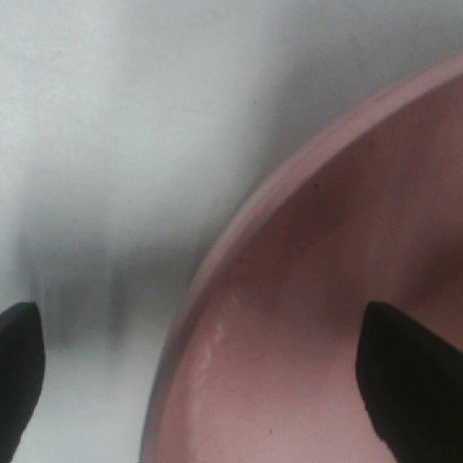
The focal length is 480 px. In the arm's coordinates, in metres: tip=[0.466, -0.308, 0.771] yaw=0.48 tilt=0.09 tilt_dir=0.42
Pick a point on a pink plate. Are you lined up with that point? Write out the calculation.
Pink plate: at (295, 319)
Spot straight below the gripper: (198, 329)
Error right in the picture ≈ 0.026 m
Error up in the picture ≈ 0.001 m
Picture right, in the arm's axes = (cos(yaw), sin(yaw)) = (cos(0.48), sin(0.48)) = (0.887, 0.462)
Picture up, in the arm's axes = (-sin(yaw), cos(yaw)) = (-0.462, 0.887)
Move = error right * picture right + error up * picture up = 0.026 * (0.887, 0.462) + 0.001 * (-0.462, 0.887) = (0.023, 0.013) m
New position = tip + move = (0.466, -0.308) + (0.023, 0.013) = (0.489, -0.295) m
Distance to move = sqrt(0.023^2 + 0.013^2) = 0.026 m
Lined up (within 0.02 m)? 0.026 >= 0.02, so no
